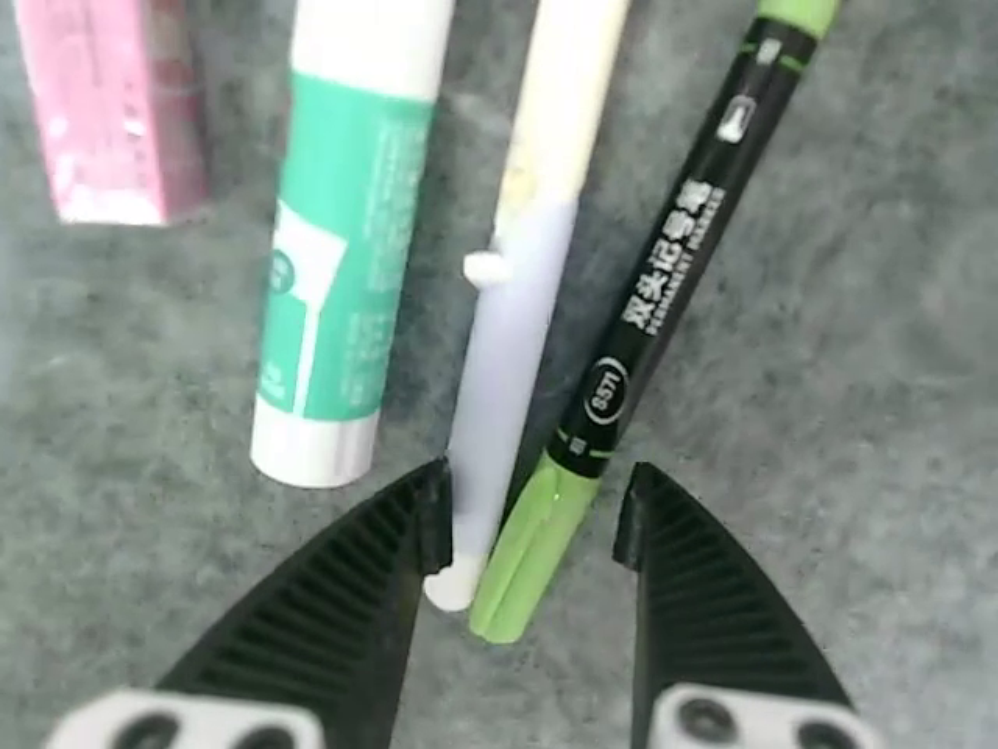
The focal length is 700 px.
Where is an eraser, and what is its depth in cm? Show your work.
Pixel: (108, 102)
Edges: (37, 122), (200, 93)
Size in the image = sqrt((200 - 37)^2 + (122 - 93)^2) = 166 px
Real size: about 2.3 cm
Distance from the camera = focal length * real size / size in the image = 700 * 2.3 / 166 = 9.7 cm
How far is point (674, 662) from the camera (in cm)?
8.5
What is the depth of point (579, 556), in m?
0.14
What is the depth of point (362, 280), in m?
0.10
